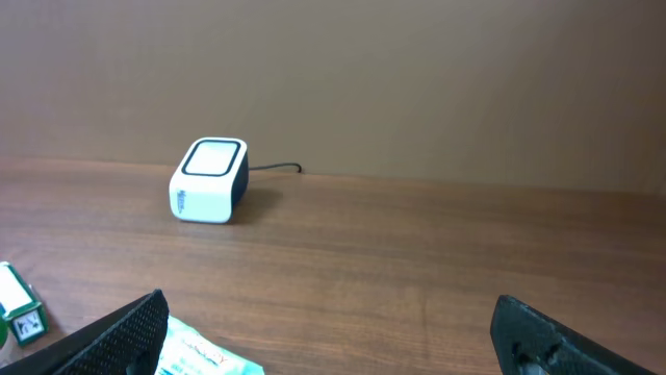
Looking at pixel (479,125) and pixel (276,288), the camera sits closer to pixel (276,288).
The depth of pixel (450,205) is 21.2 inches.
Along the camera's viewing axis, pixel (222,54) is 22.2 inches out.
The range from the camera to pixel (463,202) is 21.6 inches.
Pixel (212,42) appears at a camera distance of 21.9 inches.
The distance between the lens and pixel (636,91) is 20.5 inches.
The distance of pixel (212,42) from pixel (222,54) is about 0.9 inches.
